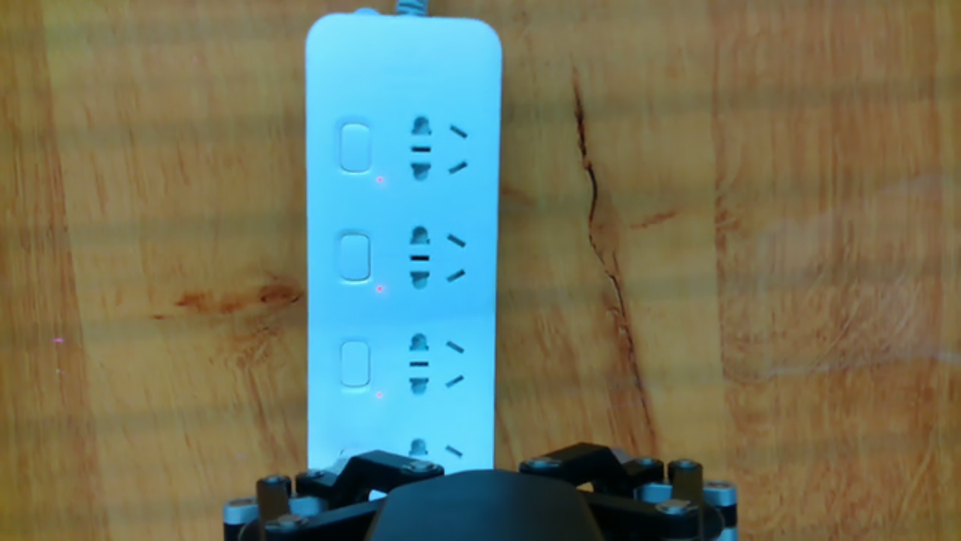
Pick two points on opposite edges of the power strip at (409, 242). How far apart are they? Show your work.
Physical size ≈ 7.3 cm
Edge pixels: (309, 240), (496, 244)
Size in pixels = √((496 - 309)² + (244 - 240)²) = 187 px
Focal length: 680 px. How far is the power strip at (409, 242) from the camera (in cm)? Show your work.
Depth = focal length × physical size / size in pixels = 680 × 7.3 / 187 = 26.5 cm
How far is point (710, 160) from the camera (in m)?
0.299
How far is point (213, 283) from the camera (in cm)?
28.9
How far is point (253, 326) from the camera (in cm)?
29.2
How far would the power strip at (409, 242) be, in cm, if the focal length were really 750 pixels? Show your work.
Depth = focal length × physical size / size in pixels = 750 × 7.3 / 187 = 29.3 cm
